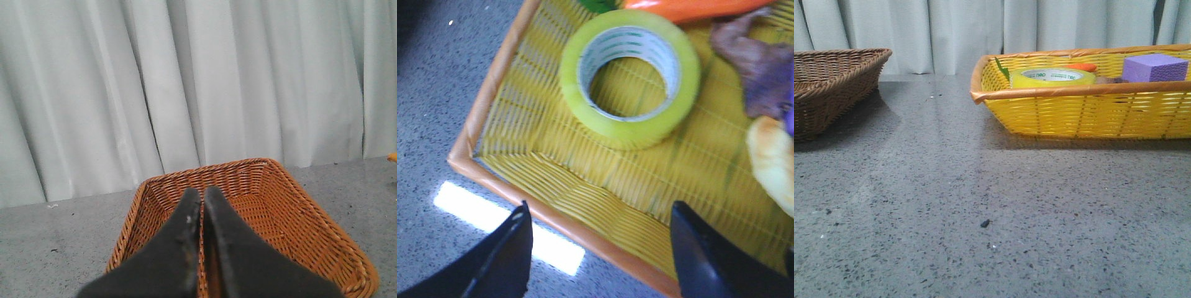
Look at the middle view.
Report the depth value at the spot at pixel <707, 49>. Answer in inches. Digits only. 11.7
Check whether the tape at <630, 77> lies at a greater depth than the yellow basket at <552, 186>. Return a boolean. True
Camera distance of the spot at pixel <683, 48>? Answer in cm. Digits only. 24.7
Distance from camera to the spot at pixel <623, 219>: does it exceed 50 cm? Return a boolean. False
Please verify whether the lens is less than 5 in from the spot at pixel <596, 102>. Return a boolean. False
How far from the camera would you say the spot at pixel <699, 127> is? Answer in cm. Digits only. 28.0
